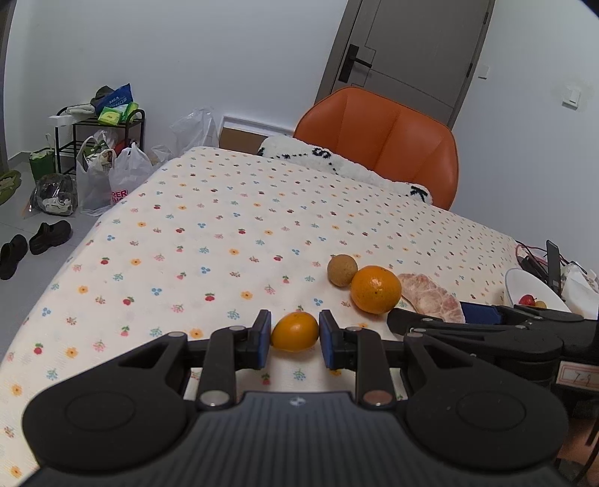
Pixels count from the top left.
Q: The spot at pixel (184, 313) or the spot at pixel (161, 233), which one's closer?
A: The spot at pixel (184, 313).
Q: Which of these is closer to the viewer: the spot at pixel (470, 120) or the spot at pixel (210, 346)?
A: The spot at pixel (210, 346).
Q: From the spot at pixel (320, 70), how far is the spot at pixel (210, 346)?
A: 163 cm.
Q: Give me the range from the camera to the spot at pixel (94, 134).
A: 126 cm.
Q: What's the depth to the spot at pixel (105, 136)?
A: 123 cm.
